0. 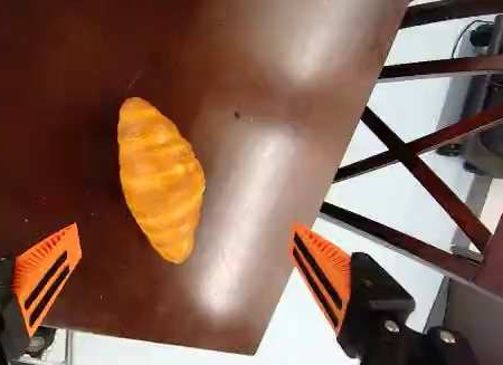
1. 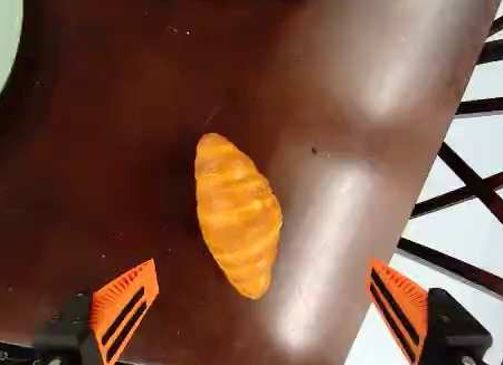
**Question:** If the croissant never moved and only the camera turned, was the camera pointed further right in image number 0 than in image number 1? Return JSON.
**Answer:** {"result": "yes"}

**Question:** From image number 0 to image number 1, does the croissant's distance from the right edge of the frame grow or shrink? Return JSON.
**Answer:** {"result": "shrink"}

